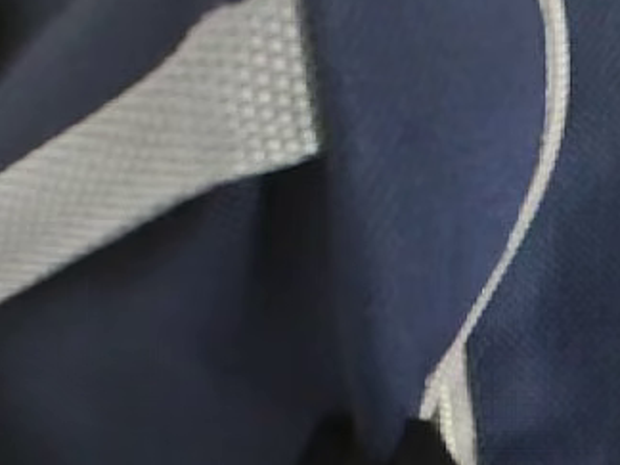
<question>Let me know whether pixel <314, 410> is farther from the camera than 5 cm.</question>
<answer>Yes</answer>
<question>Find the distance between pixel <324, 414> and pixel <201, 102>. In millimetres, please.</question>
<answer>42 mm</answer>
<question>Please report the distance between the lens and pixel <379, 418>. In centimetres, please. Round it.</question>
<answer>11 cm</answer>
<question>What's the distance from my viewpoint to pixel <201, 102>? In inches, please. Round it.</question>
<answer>4 in</answer>
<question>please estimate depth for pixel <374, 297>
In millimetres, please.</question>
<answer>109 mm</answer>
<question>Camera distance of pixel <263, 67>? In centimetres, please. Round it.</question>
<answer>11 cm</answer>
